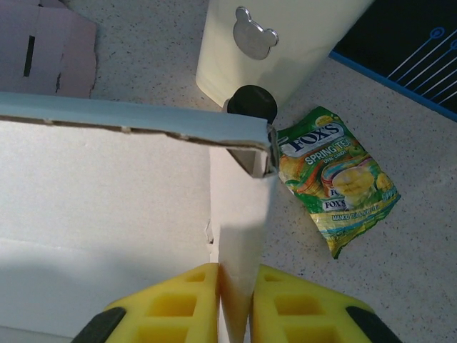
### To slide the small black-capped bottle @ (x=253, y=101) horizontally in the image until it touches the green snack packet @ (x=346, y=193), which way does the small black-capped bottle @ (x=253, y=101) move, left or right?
right

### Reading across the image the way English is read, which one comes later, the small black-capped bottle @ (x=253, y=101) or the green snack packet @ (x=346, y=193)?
the green snack packet

